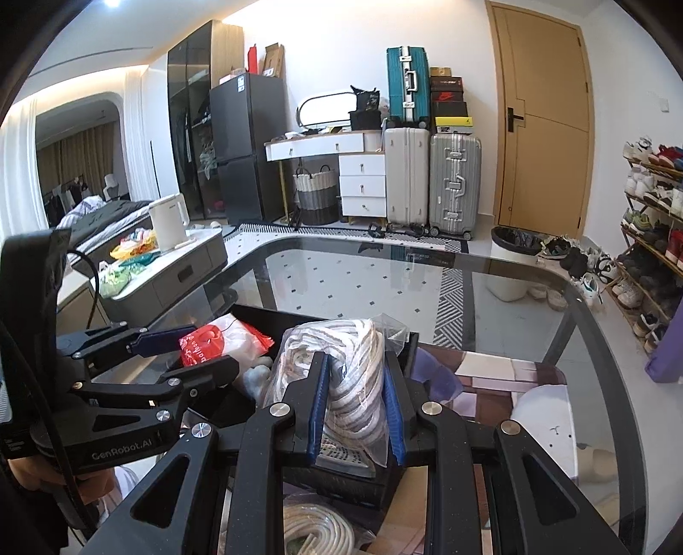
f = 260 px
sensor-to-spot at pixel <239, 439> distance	0.06 metres
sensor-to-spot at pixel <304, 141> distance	1.71 metres
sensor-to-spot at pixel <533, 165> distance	1.59 metres
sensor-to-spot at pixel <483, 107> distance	1.50 metres
